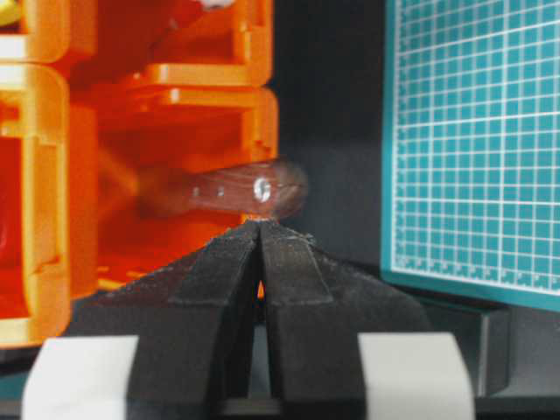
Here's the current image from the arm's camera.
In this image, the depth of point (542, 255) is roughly 31 cm.
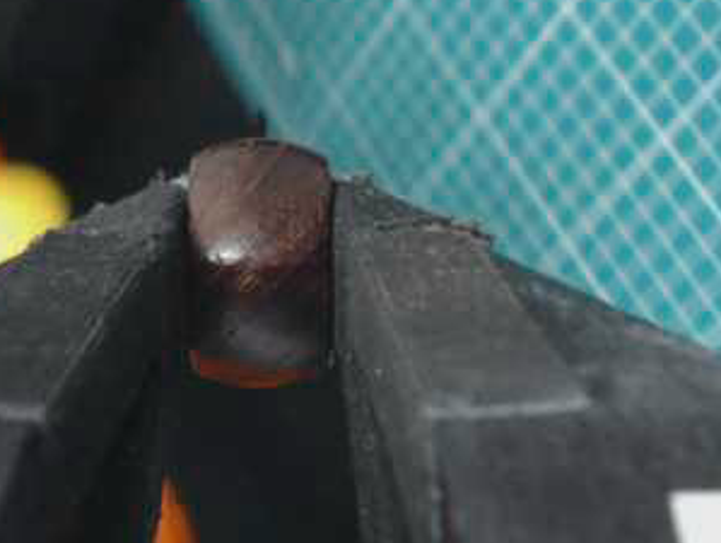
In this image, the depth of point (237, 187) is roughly 15 cm.
